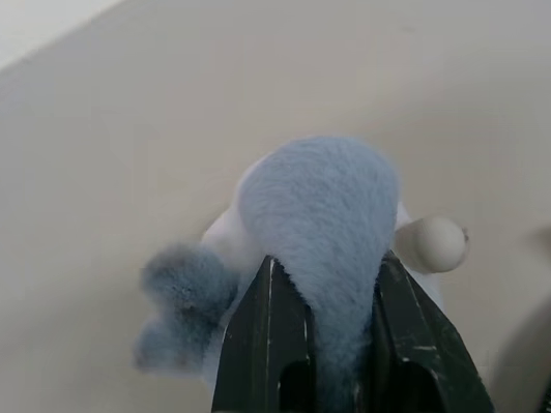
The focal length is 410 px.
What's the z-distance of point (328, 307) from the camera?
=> 6.9 cm
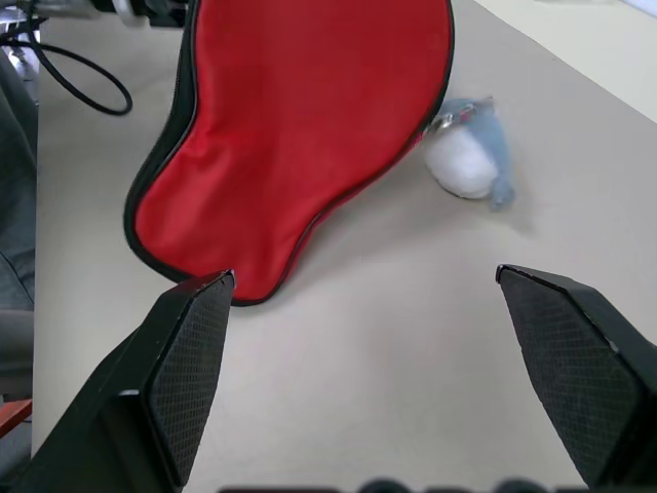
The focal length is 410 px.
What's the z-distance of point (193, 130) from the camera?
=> 21.9 cm
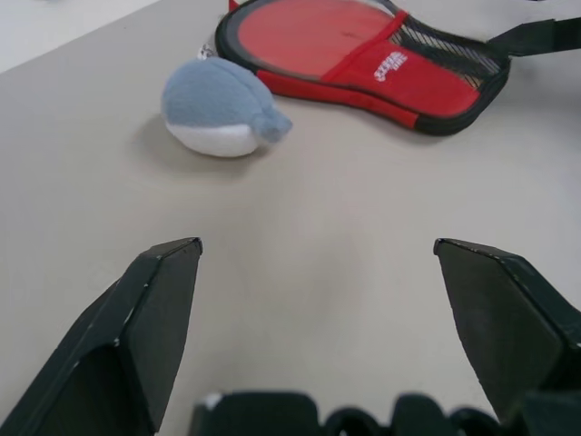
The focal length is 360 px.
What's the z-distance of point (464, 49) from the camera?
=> 32.4 cm
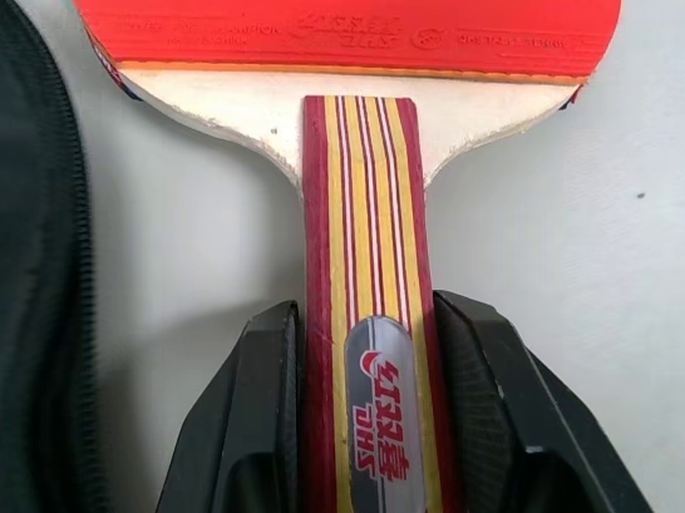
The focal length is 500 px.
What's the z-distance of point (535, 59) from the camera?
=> 12.1 cm
